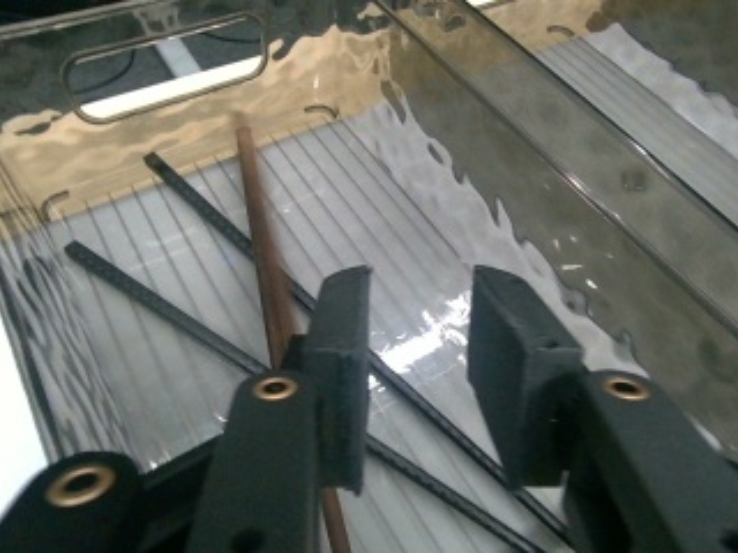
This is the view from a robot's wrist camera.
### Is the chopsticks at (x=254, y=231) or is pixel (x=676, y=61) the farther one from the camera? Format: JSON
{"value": "pixel (x=676, y=61)"}

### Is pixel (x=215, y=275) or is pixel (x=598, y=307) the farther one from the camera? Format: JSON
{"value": "pixel (x=215, y=275)"}

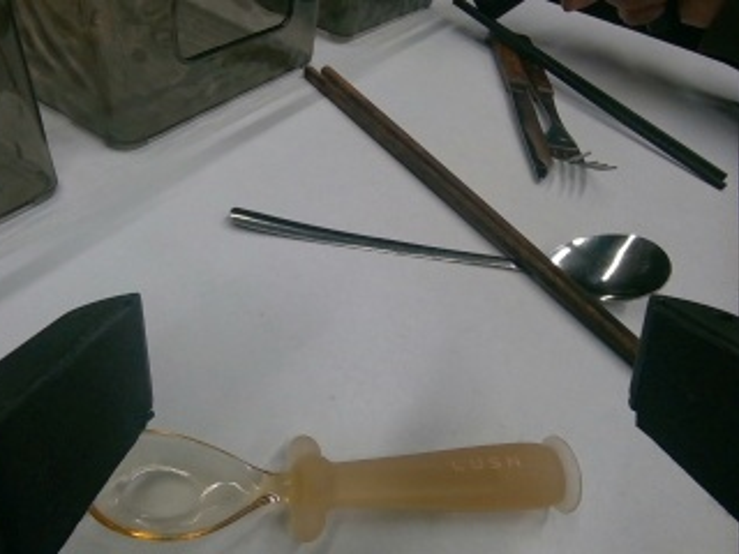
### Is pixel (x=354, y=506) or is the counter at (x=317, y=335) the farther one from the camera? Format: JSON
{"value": "counter at (x=317, y=335)"}

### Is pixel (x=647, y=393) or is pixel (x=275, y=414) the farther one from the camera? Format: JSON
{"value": "pixel (x=275, y=414)"}

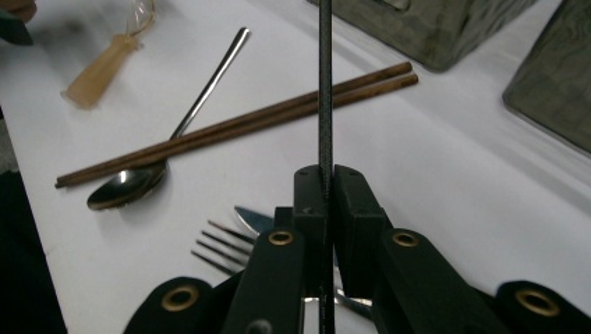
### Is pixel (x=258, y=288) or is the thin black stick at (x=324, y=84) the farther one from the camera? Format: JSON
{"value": "thin black stick at (x=324, y=84)"}

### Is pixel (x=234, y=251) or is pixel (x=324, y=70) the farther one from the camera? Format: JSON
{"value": "pixel (x=234, y=251)"}

